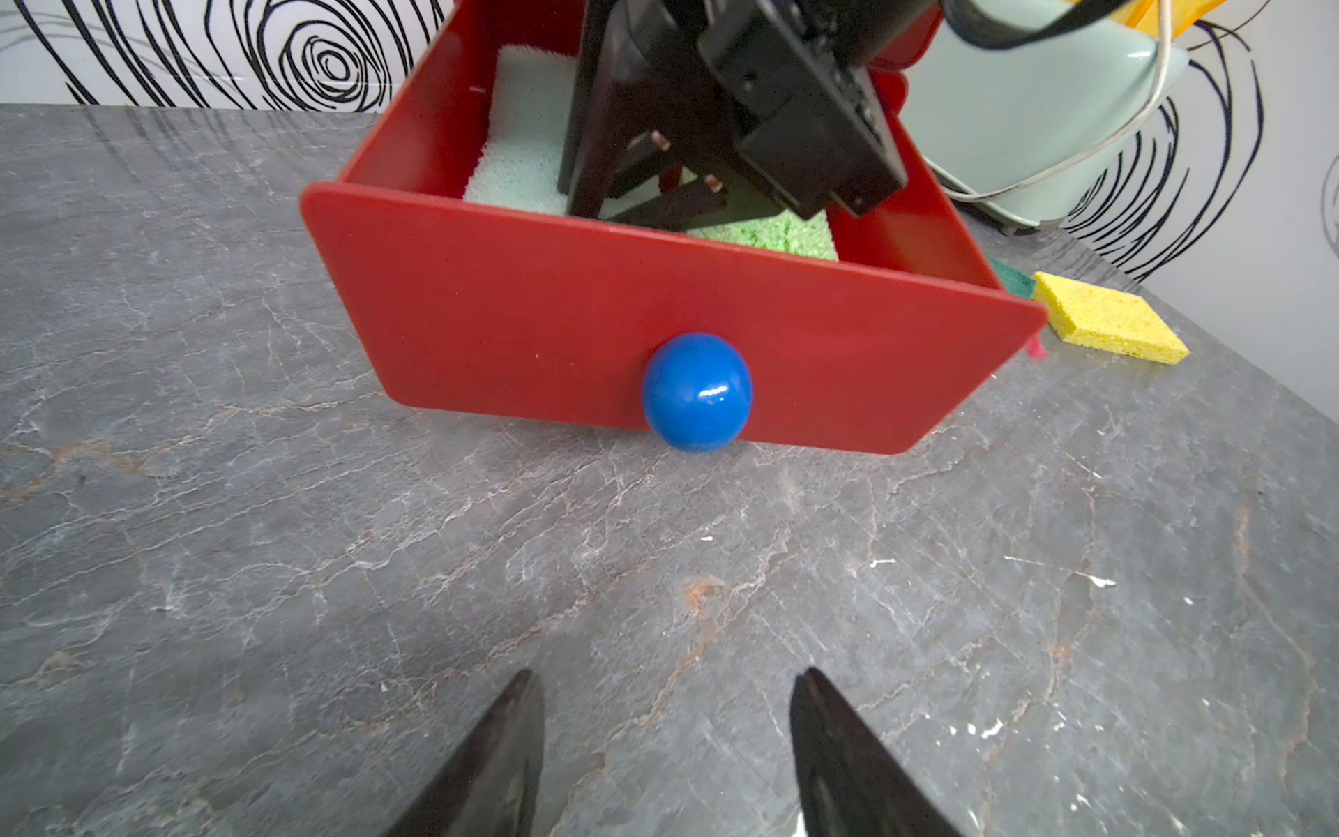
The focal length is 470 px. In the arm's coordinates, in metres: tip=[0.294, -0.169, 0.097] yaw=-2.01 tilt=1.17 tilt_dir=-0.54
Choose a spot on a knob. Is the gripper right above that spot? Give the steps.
Knob: at (697, 390)
Going straight down, the gripper lands at: (603, 751)
Offset right in the picture ≈ 0.002 m
Offset up in the picture ≈ 0.057 m
Picture right, in the arm's axes = (cos(yaw), sin(yaw)) = (cos(-2.01), sin(-2.01)) = (-0.425, -0.905)
Picture up, in the arm's axes = (-sin(yaw), cos(yaw)) = (0.905, -0.425)
Move = offset right · picture right + offset up · picture up = 0.002 · (-0.425, -0.905) + 0.057 · (0.905, -0.425) = (0.051, -0.026) m
New position = tip + move = (0.294, -0.169) + (0.051, -0.026) = (0.345, -0.195) m
Length of the move = √(0.051² + (-0.026)²) = 0.057 m
Lined up (within 0.02 m)? 0.057 ≥ 0.02, so no
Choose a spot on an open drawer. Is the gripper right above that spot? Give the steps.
Open drawer: at (549, 304)
Going straight down, the gripper lands at: (603, 751)
Offset right in the picture ≈ -0.036 m
Offset up in the picture ≈ 0.075 m
Picture right, in the arm's axes = (cos(yaw), sin(yaw)) = (cos(-2.01), sin(-2.01)) = (-0.425, -0.905)
Picture up, in the arm's axes = (-sin(yaw), cos(yaw)) = (0.905, -0.425)
Move = offset right · picture right + offset up · picture up = -0.036 · (-0.425, -0.905) + 0.075 · (0.905, -0.425) = (0.083, 0.001) m
New position = tip + move = (0.294, -0.169) + (0.083, 0.001) = (0.377, -0.168) m
Length of the move = √(0.083² + 0.001²) = 0.083 m
Lined up (within 0.02 m)? 0.083 ≥ 0.02, so no
